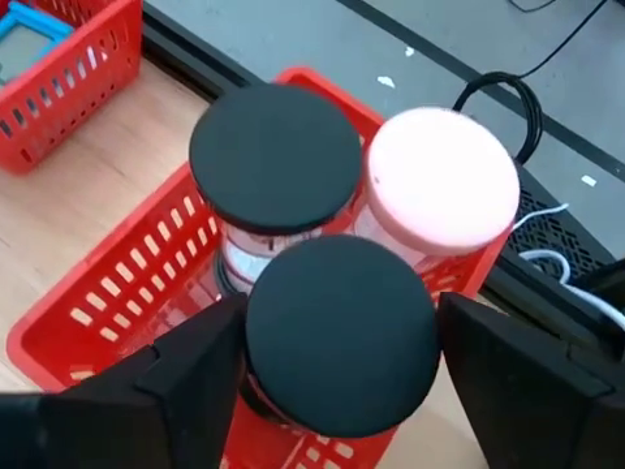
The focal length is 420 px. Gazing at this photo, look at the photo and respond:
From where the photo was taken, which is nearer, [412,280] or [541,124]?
[412,280]

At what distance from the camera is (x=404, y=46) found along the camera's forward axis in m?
1.498

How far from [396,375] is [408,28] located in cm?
166.7

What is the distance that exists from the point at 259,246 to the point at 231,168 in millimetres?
24

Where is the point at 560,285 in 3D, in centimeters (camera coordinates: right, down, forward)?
(12.3, 2.6, 21.2)

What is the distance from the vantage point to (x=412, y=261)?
12.1 centimetres

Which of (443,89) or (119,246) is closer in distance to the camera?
(119,246)

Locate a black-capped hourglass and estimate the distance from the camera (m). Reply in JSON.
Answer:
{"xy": [339, 331], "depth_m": 0.090}

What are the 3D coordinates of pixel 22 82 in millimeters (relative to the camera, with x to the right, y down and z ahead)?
(-116, -61, 165)

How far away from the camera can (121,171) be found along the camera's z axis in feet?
0.707

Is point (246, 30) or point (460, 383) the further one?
point (246, 30)

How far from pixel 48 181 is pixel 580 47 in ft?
6.352

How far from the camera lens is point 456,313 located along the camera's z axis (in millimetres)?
95

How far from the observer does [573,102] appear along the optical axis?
1.500 m

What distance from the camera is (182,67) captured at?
0.226m

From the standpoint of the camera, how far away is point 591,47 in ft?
5.330

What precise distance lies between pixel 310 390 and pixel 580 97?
5.866 feet

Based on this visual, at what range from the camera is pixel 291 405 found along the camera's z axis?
83 mm
